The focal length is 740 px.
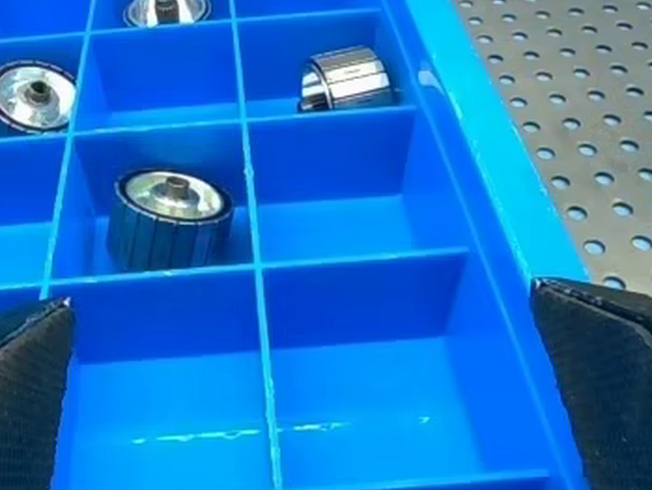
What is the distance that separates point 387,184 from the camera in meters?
0.252

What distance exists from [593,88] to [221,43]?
0.504 feet

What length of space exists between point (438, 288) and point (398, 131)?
0.060 metres

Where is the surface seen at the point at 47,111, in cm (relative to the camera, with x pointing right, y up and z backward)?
(-9.7, 4.7, -24.8)

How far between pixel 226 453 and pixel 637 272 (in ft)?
0.470

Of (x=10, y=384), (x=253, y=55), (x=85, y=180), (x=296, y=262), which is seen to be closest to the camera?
(x=10, y=384)

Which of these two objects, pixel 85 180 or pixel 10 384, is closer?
pixel 10 384

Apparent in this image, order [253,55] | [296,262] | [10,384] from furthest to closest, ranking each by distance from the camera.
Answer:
[253,55]
[296,262]
[10,384]

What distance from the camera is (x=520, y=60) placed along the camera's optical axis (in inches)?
12.83

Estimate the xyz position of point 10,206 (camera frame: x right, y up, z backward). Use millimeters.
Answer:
(-104, 13, -234)

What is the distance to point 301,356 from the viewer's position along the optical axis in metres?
0.206

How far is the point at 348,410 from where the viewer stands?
0.645ft

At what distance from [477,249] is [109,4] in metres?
0.201

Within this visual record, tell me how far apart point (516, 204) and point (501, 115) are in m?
0.034

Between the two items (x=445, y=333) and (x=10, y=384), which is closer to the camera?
(x=10, y=384)

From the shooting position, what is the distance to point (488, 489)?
15.1 cm

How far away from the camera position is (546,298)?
0.341ft

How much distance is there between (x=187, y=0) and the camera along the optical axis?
0.298m

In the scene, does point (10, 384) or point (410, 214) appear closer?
point (10, 384)

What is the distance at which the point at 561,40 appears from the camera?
0.338m

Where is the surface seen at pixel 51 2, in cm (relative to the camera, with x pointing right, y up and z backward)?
(-11.9, 10.6, -30.6)

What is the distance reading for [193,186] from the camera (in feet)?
0.734

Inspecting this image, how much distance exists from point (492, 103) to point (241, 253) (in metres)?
0.086
